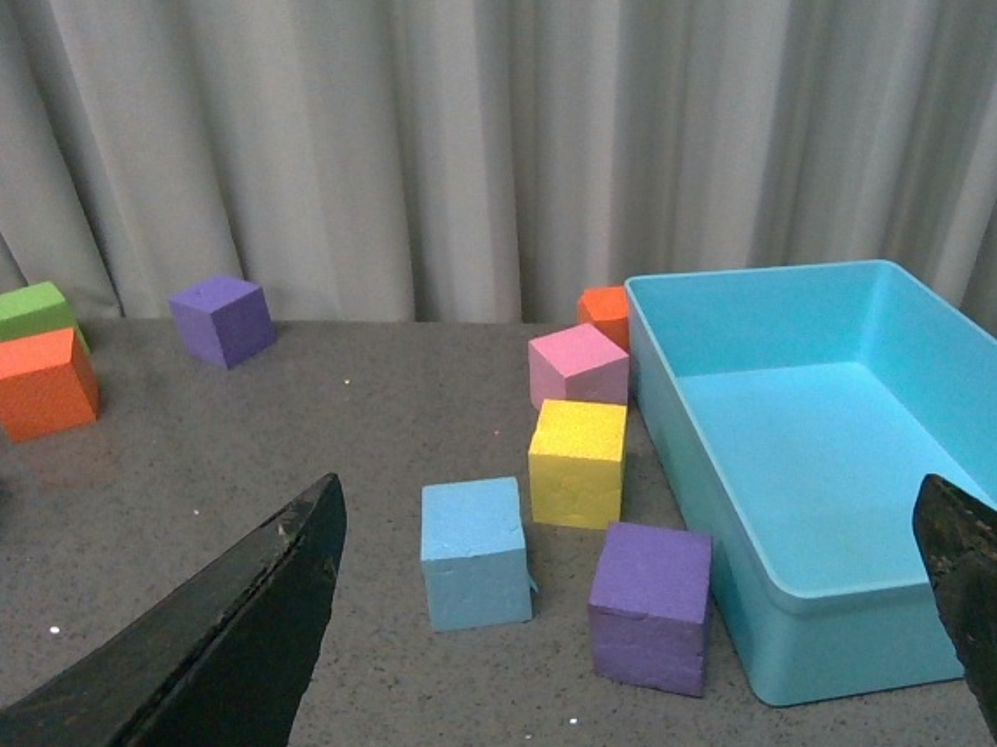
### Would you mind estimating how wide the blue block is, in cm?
5.7 centimetres.

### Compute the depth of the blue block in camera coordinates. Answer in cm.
37.4 centimetres.

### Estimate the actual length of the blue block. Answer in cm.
8.4 centimetres.

